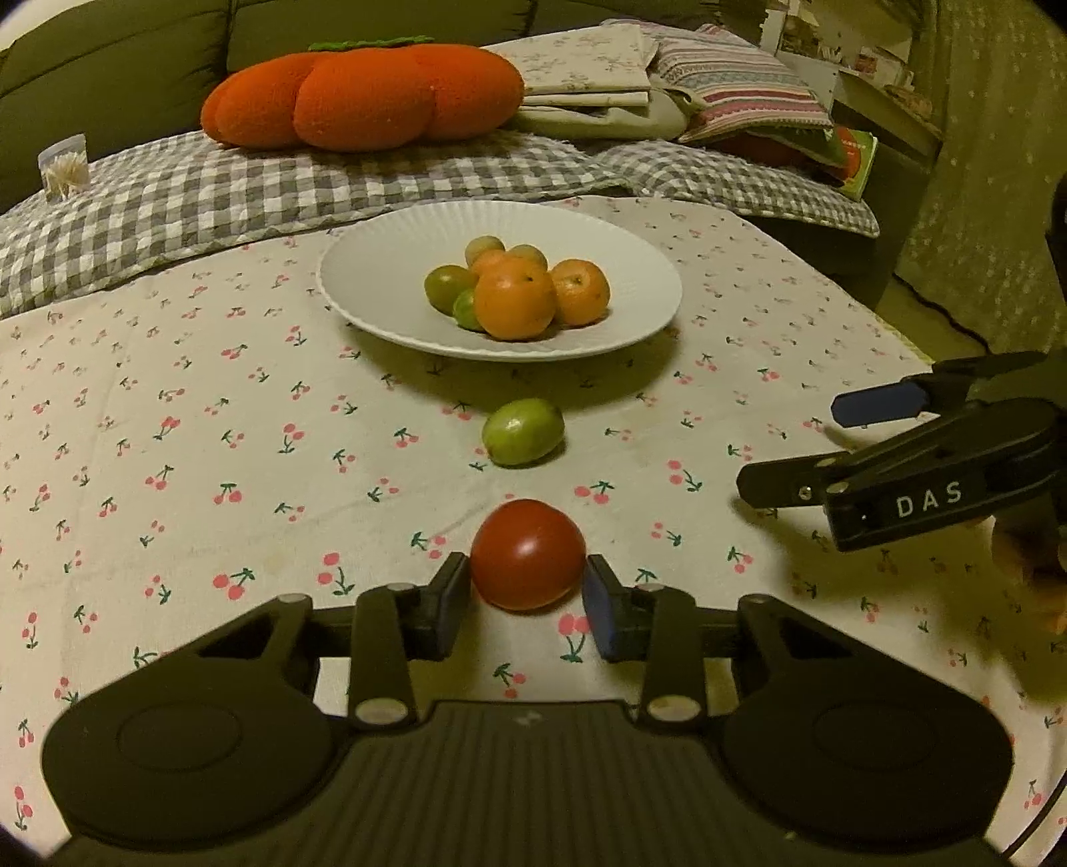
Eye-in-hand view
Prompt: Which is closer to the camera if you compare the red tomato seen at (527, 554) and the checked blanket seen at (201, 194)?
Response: red tomato

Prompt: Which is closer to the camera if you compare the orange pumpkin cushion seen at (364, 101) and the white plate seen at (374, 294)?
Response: white plate

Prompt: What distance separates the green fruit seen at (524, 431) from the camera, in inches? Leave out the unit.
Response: 8.0

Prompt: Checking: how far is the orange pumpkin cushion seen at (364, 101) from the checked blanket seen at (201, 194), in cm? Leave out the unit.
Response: 16.5

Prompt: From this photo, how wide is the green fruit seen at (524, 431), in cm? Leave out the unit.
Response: 3.5

